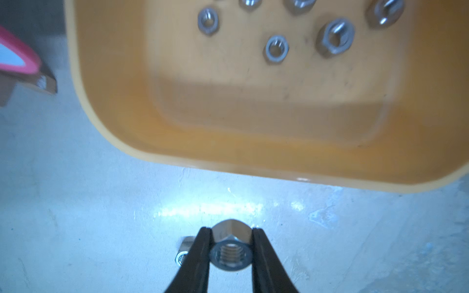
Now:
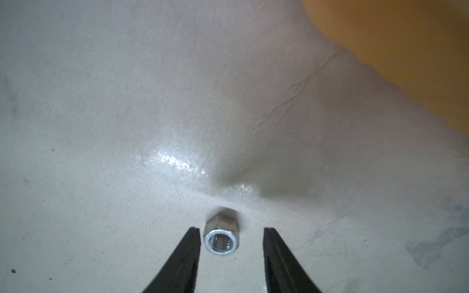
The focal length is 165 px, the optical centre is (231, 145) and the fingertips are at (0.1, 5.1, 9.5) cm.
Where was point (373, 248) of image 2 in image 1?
[290, 228]
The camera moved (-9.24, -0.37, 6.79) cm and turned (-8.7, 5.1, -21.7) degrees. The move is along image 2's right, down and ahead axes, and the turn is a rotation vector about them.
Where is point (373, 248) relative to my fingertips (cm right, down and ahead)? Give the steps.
Same point in image 1: (290, 228)
Lens distortion: small
Without the rotation = (290, 228) rotated by (8.7, -5.1, 21.7) degrees = (244, 210)
Disparity in x = 244 - 373 = -129 px
Pixels from centre = 244 - 231 = 13 px
Depth = (focal length × move right - pixels from centre × move ahead) / disparity = (165 × (-9.24) - 13 × 6.79) / (-129) = (-1524.6 - 88.27) / (-129) = -1612.87 / (-129) = 12.5 cm
Right of the camera ≈ 10.8 cm
Down from the camera ≈ 7.3 cm
From the fingertips = (right, down, depth) - fingertips = (10.8, 7.3, 12.5) - (0.1, 5.1, 9.5) = (10.7, 2.2, 3.0) cm
Is that point where the fingertips would close? no
